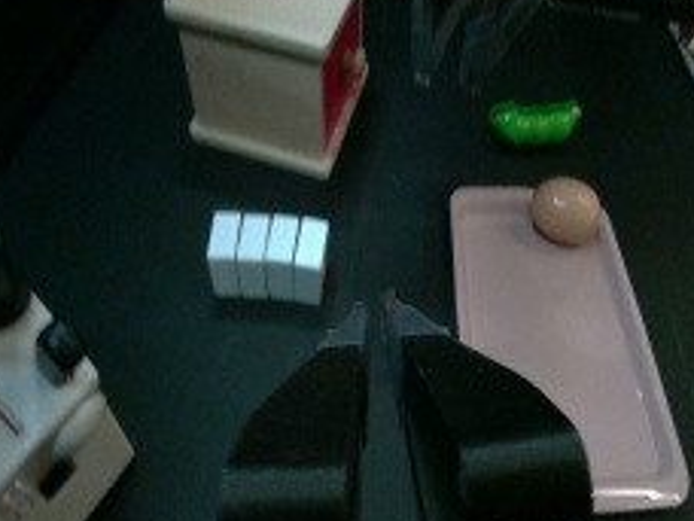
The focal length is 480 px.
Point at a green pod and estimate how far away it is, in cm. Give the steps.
Pixel: (549, 123)
Opposite edges: (491, 123), (576, 123)
Span in the image = 576 - 491 = 85 px
Real span ≈ 8.1 cm
Depth = focal length × real span / span in the image = 480 × 8.1 / 85 = 45.7 cm
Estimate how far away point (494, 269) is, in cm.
38.5
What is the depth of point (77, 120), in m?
0.46
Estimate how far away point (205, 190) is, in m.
0.42
